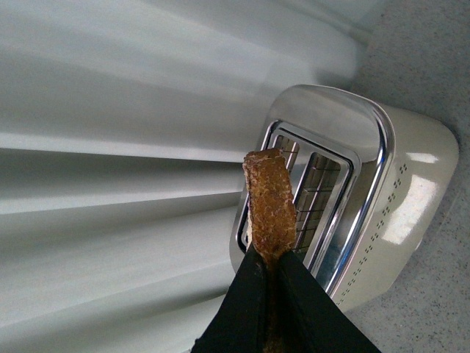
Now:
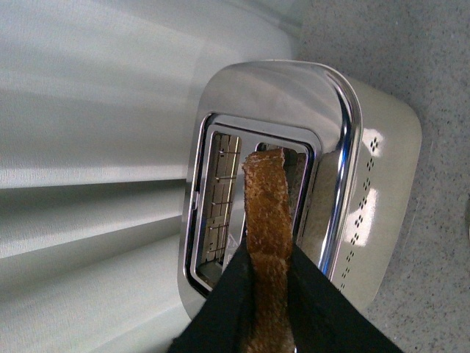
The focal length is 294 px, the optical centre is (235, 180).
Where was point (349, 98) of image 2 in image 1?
[387, 130]
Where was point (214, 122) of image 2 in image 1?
[279, 127]
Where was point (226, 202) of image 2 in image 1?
hidden
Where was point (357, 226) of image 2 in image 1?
[378, 227]
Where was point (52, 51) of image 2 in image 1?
[165, 56]
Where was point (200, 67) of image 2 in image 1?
[273, 72]
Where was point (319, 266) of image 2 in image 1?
[342, 251]
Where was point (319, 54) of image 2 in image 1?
[380, 69]
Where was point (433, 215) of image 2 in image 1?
[455, 230]
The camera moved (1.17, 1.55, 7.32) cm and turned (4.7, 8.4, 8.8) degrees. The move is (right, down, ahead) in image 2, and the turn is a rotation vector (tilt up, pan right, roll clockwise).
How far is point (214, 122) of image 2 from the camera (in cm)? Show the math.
Match in image 1: (279, 127)
Lens distortion: small
With the camera's turn undone = (279, 127) rotated by (-4.7, -8.4, -8.8) degrees = (229, 149)
Parallax in y = 149 - 122 = 27 px
Pixels from centre = 149 - 180 = -31 px
Depth = (focal length * move down - pixels from centre * move ahead) / parallax = (294 * 1.55 - (-31) * 7.32) / 27 = (455.7 - (-226.92)) / 27 = 682.62 / 27 = 25.3 cm
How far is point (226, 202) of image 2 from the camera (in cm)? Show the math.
Match in image 1: hidden, so can't triangulate
Depth by eye ≈ 27.8 cm
